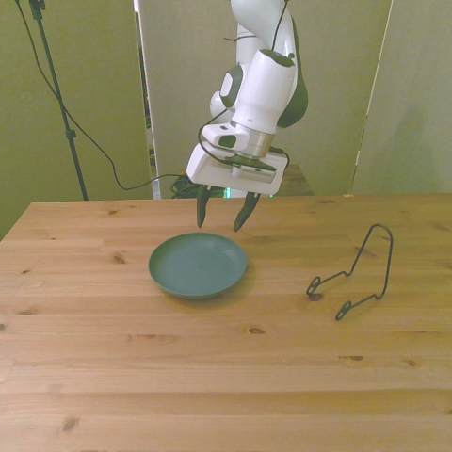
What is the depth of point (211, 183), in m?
0.710
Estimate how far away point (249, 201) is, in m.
0.769
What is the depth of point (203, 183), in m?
0.719
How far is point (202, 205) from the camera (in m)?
0.737
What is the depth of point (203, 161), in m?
0.677
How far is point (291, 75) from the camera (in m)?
0.633
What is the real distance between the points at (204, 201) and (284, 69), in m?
0.277
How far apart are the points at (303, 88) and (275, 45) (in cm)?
13.7
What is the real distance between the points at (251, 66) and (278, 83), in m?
0.061
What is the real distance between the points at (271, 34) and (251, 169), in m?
0.312
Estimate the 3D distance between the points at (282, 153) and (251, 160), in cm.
8.3
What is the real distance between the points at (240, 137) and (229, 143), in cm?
2.3
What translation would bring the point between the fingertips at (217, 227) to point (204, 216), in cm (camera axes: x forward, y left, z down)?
-3.8, 2.7, -2.3
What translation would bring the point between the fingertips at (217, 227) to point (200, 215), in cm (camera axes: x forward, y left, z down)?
-3.7, 3.7, -2.5
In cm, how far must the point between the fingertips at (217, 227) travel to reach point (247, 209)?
7.4
